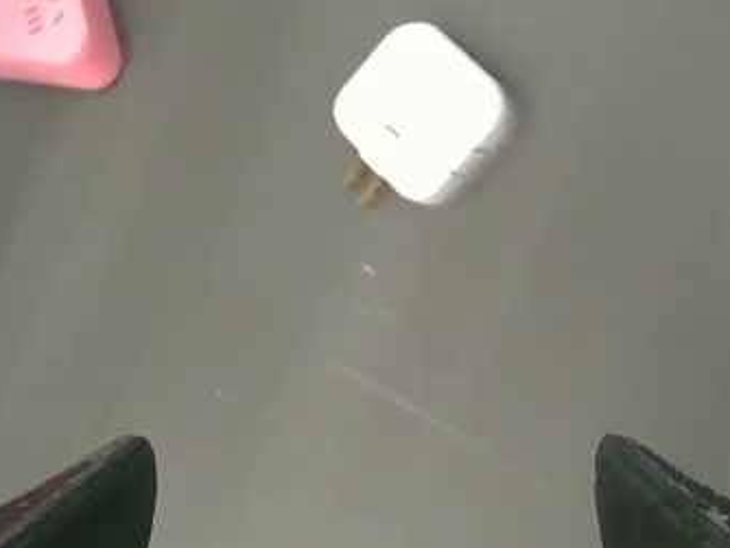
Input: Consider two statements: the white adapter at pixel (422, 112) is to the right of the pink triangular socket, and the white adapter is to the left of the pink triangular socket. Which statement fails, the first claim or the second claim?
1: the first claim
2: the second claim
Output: 2
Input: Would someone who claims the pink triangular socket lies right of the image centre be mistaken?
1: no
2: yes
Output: 2
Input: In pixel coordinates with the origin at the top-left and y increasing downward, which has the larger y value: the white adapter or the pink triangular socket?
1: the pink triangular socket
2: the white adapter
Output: 2
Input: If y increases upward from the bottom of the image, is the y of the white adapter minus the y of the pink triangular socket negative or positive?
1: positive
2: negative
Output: 2
